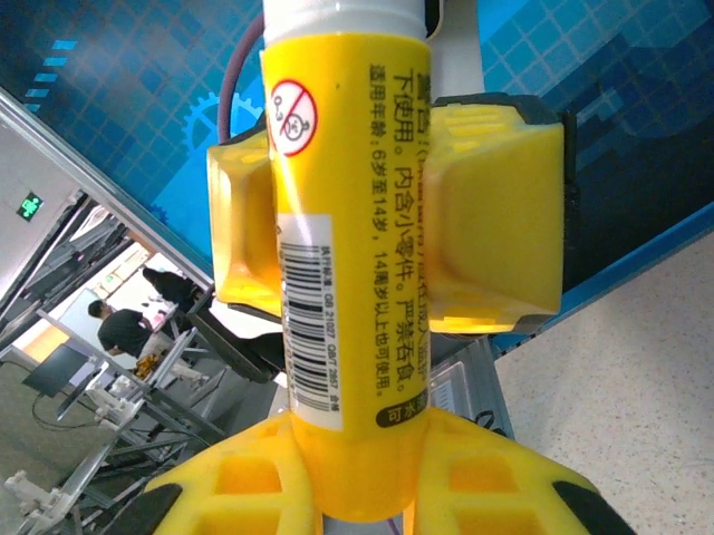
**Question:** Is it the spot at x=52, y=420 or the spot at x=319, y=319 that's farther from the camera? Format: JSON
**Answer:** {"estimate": "spot at x=52, y=420"}

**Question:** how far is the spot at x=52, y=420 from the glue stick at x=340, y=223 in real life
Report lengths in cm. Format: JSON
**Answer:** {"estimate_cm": 385.4}

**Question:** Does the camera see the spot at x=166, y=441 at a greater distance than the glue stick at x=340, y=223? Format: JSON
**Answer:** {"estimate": true}

